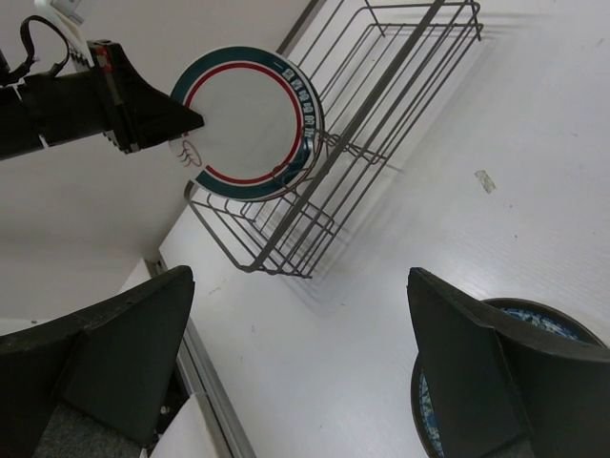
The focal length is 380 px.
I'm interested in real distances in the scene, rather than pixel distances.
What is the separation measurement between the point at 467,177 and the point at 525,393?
0.353 meters

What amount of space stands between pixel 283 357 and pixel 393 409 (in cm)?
15.7

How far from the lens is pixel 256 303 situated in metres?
0.522

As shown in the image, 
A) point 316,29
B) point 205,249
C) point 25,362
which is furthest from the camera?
point 316,29

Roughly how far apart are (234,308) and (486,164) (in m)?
0.385

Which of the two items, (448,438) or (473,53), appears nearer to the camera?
(448,438)

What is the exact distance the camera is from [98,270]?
77.8 cm

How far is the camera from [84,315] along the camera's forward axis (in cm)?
9.2

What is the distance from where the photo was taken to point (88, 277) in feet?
2.536

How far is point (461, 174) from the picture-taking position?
39.4 centimetres

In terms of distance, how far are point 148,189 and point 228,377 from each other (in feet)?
1.458

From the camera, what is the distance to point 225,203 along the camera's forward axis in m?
0.683

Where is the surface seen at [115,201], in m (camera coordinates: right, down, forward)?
(-0.393, -0.049, 0.740)

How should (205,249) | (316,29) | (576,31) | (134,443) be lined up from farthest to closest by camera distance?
(316,29) > (205,249) > (576,31) > (134,443)

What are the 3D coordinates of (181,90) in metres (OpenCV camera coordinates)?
(-0.148, -0.153, 0.419)

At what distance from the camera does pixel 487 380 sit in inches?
3.15

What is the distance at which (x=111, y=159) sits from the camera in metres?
0.704

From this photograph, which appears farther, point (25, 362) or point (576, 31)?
point (576, 31)

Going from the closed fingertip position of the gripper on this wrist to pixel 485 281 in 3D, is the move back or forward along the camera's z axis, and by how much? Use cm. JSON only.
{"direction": "forward", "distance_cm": 18.2}

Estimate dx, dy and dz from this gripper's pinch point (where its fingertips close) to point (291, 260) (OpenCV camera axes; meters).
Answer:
(-0.024, 0.027, 0.360)

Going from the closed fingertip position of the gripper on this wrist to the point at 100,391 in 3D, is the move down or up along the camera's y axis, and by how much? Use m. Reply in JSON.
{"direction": "down", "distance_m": 0.019}

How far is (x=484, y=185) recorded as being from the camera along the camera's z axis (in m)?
0.371

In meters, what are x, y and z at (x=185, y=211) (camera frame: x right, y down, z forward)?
(-0.272, -0.032, 0.797)

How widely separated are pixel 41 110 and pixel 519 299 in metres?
0.431

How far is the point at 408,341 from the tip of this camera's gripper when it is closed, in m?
0.245

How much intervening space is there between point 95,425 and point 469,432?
0.087 m

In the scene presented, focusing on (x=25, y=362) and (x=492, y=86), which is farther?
(x=492, y=86)
